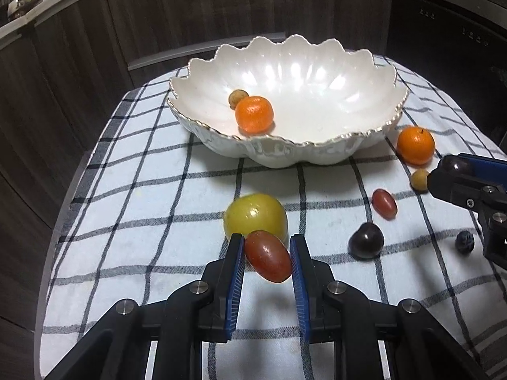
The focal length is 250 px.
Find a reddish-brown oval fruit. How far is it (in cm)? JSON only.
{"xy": [266, 252], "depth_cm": 10.9}
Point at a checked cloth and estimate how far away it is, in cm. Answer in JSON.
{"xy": [144, 227], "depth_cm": 21.0}
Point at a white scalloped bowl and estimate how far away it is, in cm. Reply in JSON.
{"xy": [335, 103], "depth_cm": 32.2}
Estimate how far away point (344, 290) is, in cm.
7.2
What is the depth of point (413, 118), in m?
0.30
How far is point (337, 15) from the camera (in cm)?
71.9
